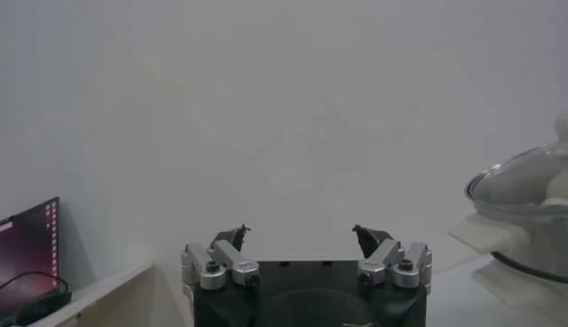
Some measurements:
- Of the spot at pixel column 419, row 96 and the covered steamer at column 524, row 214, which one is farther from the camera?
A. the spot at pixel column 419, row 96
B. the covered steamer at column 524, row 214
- A.
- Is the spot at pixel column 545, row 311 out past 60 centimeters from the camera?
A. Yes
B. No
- B.
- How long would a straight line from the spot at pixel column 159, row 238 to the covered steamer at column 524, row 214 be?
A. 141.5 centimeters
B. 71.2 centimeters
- B.
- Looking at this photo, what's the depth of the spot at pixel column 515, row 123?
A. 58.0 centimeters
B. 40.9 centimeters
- A.
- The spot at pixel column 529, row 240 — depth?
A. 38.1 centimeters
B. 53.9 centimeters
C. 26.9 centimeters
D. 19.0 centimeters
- C.
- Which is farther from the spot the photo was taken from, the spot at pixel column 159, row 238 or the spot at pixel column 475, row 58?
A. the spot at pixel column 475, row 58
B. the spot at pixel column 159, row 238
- B.
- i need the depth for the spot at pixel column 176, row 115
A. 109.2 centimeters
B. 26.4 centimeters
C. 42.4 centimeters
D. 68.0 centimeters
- D.
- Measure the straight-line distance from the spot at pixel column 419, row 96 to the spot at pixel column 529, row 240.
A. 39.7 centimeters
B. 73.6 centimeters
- A.
